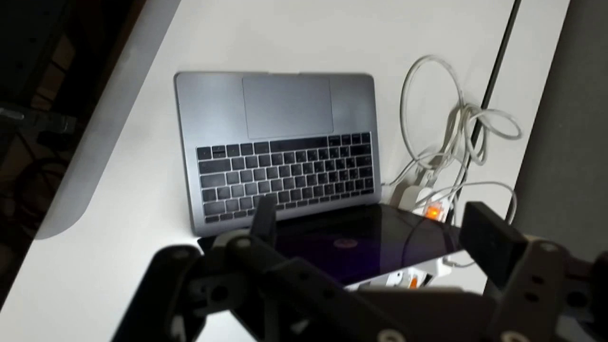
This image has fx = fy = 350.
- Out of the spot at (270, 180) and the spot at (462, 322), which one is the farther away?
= spot at (270, 180)
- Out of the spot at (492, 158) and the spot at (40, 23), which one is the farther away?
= spot at (492, 158)
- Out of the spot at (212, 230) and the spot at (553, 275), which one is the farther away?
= spot at (212, 230)
